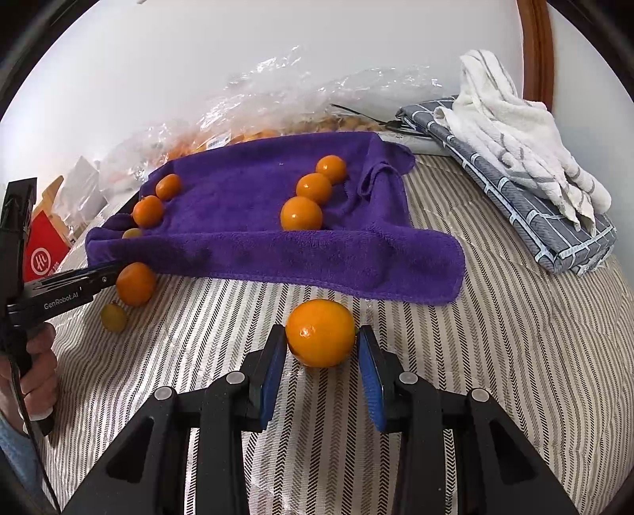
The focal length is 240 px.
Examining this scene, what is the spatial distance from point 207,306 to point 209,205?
0.457 ft

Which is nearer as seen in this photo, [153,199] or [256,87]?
[153,199]

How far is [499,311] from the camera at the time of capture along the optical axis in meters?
0.125

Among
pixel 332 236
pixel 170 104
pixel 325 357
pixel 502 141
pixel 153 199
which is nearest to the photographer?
pixel 325 357

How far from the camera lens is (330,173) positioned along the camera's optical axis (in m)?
0.222

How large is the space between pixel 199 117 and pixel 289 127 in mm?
228

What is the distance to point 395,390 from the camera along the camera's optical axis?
73mm

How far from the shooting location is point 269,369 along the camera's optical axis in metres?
0.084

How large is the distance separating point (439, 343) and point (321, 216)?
0.116m

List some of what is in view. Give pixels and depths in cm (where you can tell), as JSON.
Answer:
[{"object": "small orange fruit", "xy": [320, 332], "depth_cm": 10.4}, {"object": "towel", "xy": [277, 222]}, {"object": "large orange", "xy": [136, 283], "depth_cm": 15.6}, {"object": "red box", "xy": [42, 254]}, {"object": "small yellow-green fruit", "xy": [114, 316], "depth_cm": 14.1}]

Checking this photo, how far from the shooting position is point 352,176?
23.2cm

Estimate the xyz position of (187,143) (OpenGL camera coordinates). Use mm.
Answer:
(-264, 249, -382)

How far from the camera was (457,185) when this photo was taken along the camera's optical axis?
0.759ft

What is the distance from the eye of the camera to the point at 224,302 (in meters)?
0.161

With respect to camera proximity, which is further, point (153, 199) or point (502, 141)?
point (153, 199)

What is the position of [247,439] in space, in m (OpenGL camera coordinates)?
(-0.037, -0.085, -0.097)

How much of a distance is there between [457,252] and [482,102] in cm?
21.5

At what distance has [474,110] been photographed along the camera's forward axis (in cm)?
19.8
